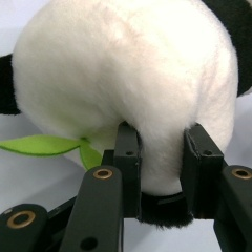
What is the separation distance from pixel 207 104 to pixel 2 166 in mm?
128

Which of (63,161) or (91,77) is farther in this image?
(63,161)

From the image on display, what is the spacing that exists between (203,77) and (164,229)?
12.6 cm

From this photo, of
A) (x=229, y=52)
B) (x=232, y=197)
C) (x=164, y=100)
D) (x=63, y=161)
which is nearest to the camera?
(x=232, y=197)

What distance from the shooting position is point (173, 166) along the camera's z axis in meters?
0.096

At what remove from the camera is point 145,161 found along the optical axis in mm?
96

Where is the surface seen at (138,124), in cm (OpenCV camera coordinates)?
(0.5, -0.1, 9.1)

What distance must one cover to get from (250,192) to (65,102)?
8.0 cm

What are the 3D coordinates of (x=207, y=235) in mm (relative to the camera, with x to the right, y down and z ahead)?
(68, 92, 186)

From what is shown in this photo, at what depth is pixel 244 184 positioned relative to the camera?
6.3 centimetres

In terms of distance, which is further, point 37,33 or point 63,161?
point 63,161

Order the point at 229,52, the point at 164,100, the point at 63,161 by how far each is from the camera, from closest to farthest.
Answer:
the point at 164,100
the point at 229,52
the point at 63,161

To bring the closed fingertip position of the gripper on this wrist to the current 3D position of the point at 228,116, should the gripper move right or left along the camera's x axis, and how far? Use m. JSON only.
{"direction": "right", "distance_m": 0.036}

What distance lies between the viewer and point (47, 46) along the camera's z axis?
3.67 inches

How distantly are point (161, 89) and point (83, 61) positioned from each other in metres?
0.040

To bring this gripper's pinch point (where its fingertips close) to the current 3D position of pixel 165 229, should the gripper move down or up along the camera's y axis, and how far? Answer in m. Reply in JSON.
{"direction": "down", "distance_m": 0.073}

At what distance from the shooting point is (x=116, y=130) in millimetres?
106

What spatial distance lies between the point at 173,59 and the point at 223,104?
0.032 metres

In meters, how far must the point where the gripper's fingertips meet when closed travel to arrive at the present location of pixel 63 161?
0.083

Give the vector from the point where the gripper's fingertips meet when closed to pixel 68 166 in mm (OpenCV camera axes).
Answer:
(-57, 23, 54)

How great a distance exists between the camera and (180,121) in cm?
8.8

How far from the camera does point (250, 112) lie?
31.8cm

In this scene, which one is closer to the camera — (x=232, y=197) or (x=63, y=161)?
(x=232, y=197)

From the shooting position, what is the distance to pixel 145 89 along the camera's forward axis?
84mm

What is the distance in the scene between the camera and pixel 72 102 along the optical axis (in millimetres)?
102

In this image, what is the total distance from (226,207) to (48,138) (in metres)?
0.081

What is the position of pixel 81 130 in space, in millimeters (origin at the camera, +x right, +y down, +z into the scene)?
(-22, 2, 116)
